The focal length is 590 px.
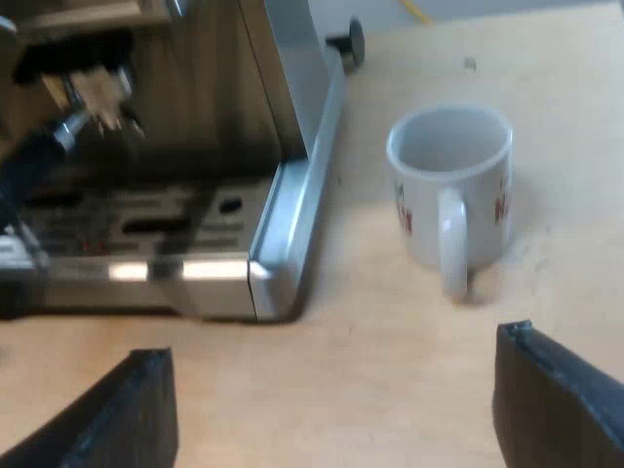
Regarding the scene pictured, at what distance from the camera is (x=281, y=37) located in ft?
1.437

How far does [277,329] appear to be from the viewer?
0.430 meters

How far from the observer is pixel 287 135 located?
47.4 cm

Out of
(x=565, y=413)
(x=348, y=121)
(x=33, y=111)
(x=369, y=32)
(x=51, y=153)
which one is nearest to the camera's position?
(x=565, y=413)

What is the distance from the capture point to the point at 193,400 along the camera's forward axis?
0.401 m

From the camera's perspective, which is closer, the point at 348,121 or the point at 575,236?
the point at 575,236

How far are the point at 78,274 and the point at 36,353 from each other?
7.9 centimetres

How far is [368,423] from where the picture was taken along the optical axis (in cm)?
36.4

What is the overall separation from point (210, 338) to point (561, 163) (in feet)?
1.033

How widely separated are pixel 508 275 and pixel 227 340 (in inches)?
8.11

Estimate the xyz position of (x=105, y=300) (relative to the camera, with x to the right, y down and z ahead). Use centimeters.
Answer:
(-16.0, 4.1, 44.6)

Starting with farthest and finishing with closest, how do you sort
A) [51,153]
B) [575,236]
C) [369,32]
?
[369,32] > [575,236] > [51,153]

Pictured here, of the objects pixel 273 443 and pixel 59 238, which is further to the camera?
pixel 59 238

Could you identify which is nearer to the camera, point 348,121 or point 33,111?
point 33,111

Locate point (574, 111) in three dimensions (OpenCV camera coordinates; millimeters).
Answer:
(227, -120, 537)

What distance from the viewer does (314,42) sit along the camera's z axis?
0.523 metres

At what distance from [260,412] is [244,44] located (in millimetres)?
254

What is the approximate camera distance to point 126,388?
91 mm

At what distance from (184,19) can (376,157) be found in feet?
0.695

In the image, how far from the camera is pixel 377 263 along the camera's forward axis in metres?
0.455

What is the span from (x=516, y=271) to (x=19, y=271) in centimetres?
36.6

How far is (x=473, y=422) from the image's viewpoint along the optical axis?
351 millimetres

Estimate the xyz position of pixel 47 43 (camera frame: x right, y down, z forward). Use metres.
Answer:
(-0.175, -0.130, 0.386)
